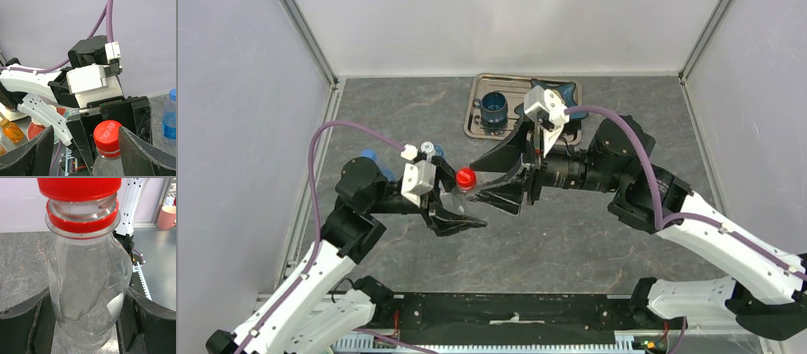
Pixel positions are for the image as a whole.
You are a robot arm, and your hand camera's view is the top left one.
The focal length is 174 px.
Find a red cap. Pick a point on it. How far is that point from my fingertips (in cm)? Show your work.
Where the fingertips would meet: pixel (86, 131), depth ≈ 14.9 cm
Red cap: pixel (108, 133), depth ≈ 15.7 cm
Ahead = object depth - fingertip depth = 15.7 - 14.9 = 0.8 cm
Right of the fingertips ≈ 2.0 cm
Down from the fingertips ≈ 0.3 cm
Total distance = sqrt(ahead^2 + right^2 + down^2) = sqrt(0.8^2 + 2.0^2 + 0.3^2) = 2.2 cm
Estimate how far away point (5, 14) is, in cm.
58.3
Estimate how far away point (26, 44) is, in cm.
65.9
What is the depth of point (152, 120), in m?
0.69
